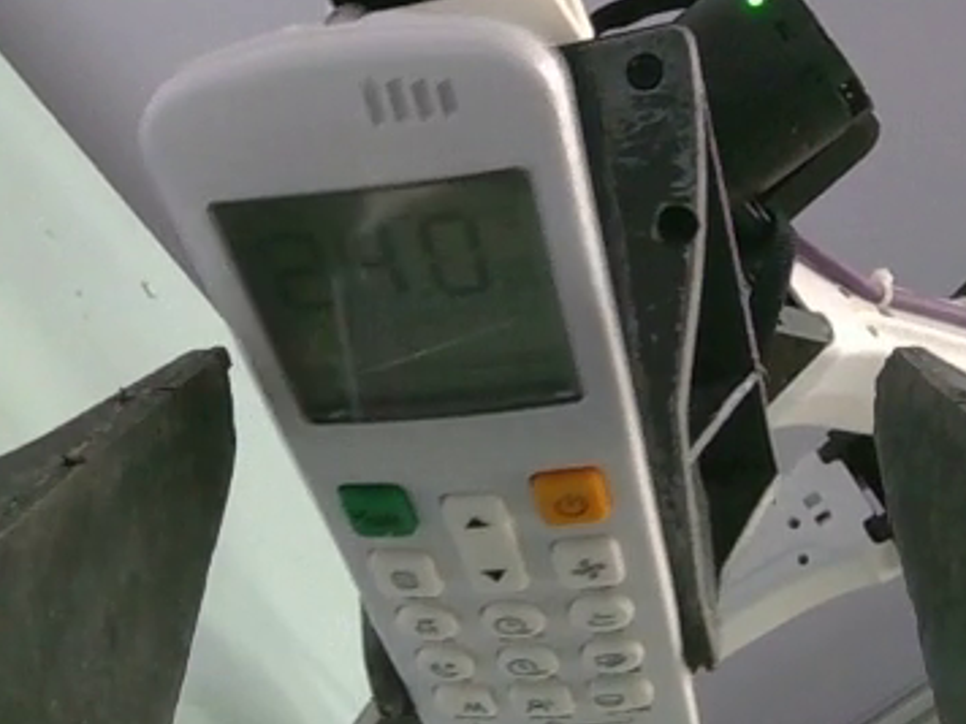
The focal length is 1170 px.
[INFO] the display at (400, 280) real width (centimeters): 3.4
[INFO] spatial distance the display at (400, 280) to the white remote control at (359, 150) (centimeters): 1.8
[INFO] depth at the white remote control at (359, 150) (centimeters): 11.8
